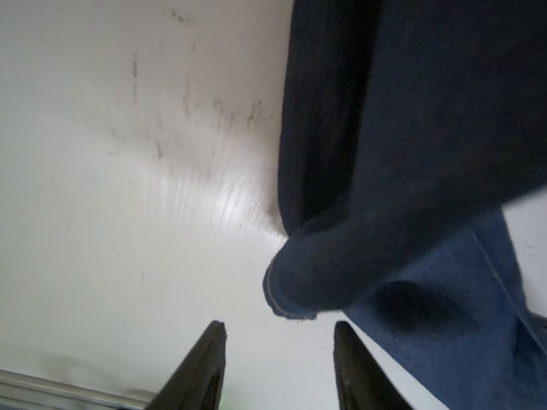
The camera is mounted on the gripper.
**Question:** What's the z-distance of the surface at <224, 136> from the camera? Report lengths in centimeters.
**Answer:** Estimated at 11.4 centimeters.

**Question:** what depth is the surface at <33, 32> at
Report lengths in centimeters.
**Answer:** About 10.0 centimeters.

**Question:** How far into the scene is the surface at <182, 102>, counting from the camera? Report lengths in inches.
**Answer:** About 4.3 inches from the camera.

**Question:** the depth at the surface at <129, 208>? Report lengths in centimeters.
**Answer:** It's 13.7 centimeters away.

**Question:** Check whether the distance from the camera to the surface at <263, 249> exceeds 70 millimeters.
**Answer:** yes

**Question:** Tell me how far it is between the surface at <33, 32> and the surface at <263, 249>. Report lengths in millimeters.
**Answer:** About 141 millimeters.

